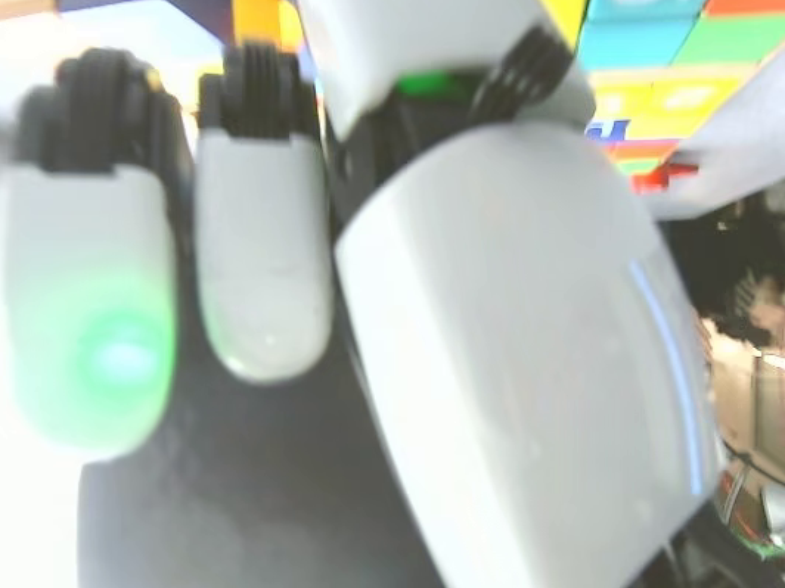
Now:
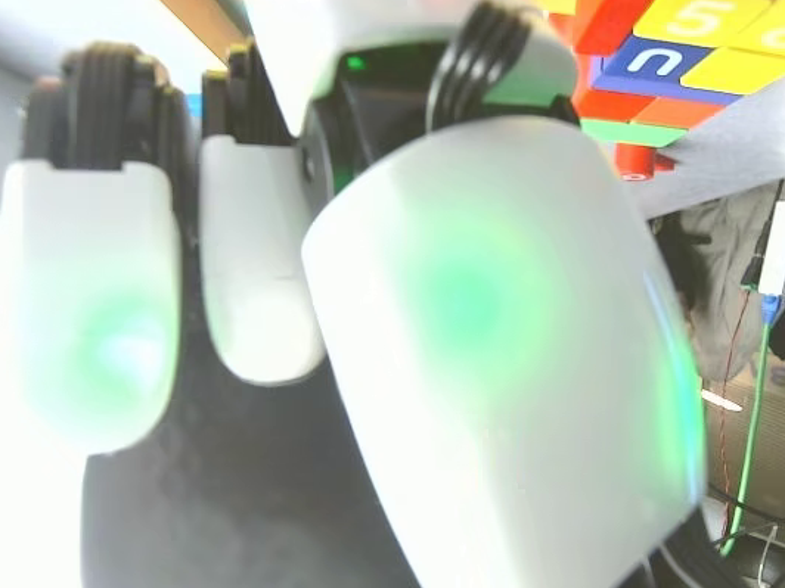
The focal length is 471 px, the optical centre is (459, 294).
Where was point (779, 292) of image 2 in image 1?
out of view
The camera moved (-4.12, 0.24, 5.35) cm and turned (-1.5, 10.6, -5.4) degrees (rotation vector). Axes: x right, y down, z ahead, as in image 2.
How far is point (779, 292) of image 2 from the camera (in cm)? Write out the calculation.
In image 1: out of view, so can't triangulate
Estimated depth ≈ 43.6 cm
